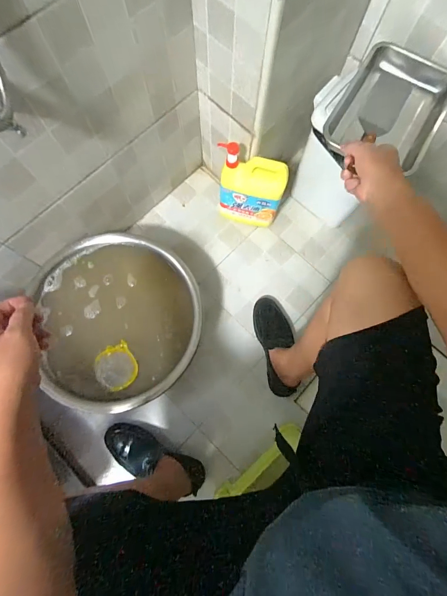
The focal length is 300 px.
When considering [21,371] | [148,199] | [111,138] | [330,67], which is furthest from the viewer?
[148,199]

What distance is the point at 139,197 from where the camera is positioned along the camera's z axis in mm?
931

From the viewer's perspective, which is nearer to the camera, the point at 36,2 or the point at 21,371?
the point at 21,371

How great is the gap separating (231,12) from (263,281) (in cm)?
64.4

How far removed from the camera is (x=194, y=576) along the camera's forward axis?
42.1cm

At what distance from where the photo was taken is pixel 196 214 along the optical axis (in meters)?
1.021

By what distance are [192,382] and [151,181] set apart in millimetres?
632

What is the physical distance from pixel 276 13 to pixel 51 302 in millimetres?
790

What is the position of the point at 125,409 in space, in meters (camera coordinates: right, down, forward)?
(-0.252, 0.284, 0.770)

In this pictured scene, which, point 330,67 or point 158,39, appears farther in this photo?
point 330,67

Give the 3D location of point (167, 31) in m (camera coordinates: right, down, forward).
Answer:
(-0.114, -0.539, 0.608)

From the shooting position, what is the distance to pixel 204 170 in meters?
1.057

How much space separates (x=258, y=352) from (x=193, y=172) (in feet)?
2.160

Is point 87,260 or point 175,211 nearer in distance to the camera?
point 87,260

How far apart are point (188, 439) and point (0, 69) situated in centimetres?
90.1

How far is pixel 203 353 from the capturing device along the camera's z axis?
94.9 centimetres

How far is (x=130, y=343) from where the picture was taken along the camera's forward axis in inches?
31.14

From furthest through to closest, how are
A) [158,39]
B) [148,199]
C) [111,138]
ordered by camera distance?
1. [148,199]
2. [111,138]
3. [158,39]

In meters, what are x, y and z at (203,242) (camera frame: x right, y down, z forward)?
(-0.066, -0.185, 0.998)

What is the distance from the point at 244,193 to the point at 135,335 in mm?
492

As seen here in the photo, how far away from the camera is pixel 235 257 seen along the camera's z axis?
983 millimetres

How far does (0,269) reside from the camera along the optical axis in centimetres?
70.3

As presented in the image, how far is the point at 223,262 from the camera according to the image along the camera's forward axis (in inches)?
38.70
